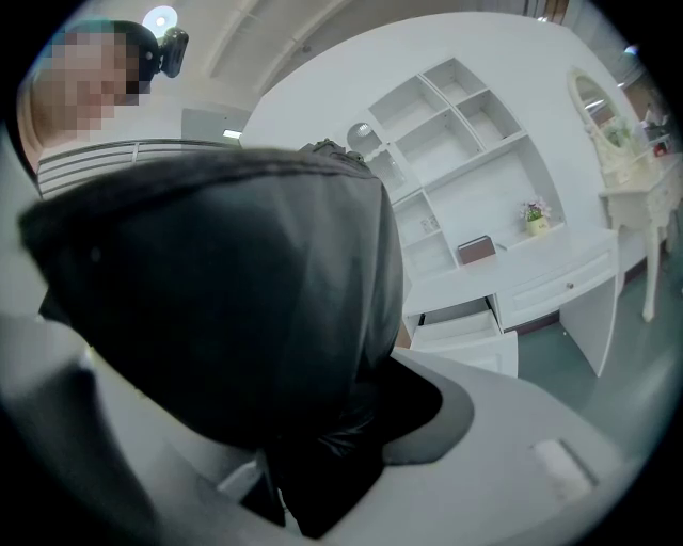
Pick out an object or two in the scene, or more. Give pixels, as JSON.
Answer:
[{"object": "umbrella", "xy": [224, 308]}]

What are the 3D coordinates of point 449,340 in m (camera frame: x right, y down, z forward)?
(0.474, 0.305, 0.590)

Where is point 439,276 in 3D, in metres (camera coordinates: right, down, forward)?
(0.559, 0.036, 0.832)

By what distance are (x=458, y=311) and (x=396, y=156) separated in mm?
912

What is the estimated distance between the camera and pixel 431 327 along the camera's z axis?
0.653 meters

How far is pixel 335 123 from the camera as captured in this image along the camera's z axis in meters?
1.085

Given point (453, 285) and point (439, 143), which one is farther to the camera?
point (439, 143)

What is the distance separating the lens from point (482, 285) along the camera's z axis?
501 mm

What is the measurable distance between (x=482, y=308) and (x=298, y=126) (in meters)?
2.101

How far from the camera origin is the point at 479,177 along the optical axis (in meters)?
0.715

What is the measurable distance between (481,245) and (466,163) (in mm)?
439

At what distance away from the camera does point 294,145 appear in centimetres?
138.2

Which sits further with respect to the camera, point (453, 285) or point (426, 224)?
point (426, 224)

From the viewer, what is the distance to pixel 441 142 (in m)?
0.766

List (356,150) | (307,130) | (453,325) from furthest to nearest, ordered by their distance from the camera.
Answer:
(307,130) → (356,150) → (453,325)

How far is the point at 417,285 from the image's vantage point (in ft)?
2.943

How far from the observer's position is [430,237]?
100.4 cm

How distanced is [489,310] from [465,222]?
60.4cm
